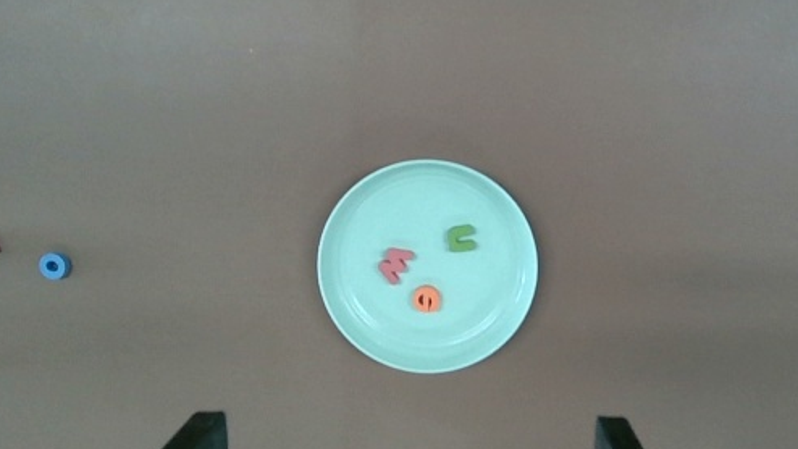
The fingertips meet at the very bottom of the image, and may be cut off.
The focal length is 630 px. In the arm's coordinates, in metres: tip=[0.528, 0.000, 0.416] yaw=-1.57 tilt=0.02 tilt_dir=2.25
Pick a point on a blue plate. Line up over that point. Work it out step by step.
Blue plate: at (433, 209)
Going straight down, the gripper lands at: (449, 209)
Gap right in the image ≈ -0.014 m
Gap up in the image ≈ 0.001 m
Image right, in the arm's axes = (cos(yaw), sin(yaw)) = (cos(-1.57), sin(-1.57)) = (0.001, -1.000)
Image up, in the arm's axes = (-sin(yaw), cos(yaw)) = (1.000, 0.001)
Move = gap right × image right + gap up × image up = -0.014 × (0.001, -1.000) + 0.001 × (1.000, 0.001) = (0.001, 0.014) m
Target = tip + move = (0.528, 0.000) + (0.001, 0.014) = (0.529, 0.014) m
Length of the move = √(0.001² + 0.014²) = 0.014 m
Lined up to begin with (within 0.02 m)? 0.014 < 0.02, so yes
